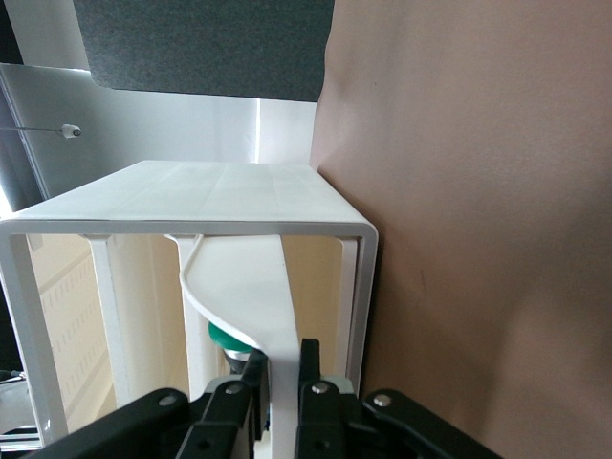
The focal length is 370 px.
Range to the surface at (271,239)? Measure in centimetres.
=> 28.5 centimetres
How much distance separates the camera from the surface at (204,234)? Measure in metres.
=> 0.287 metres
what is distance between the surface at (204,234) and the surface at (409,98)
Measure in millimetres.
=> 183 millimetres
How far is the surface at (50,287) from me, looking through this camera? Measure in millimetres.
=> 322 millimetres
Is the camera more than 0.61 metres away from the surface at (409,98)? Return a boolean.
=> False
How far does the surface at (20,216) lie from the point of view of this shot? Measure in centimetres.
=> 27.2 centimetres
